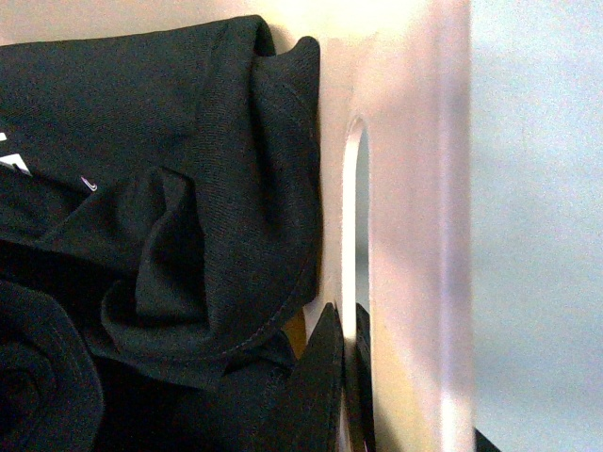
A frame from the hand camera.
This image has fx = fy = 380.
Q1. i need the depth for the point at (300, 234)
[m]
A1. 0.108 m

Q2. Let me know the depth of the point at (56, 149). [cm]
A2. 18.9 cm

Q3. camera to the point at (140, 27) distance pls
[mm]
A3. 166 mm

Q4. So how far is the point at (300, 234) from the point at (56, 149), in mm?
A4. 155 mm

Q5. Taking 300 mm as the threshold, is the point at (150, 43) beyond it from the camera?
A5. no

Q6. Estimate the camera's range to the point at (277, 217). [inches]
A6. 4.3 in

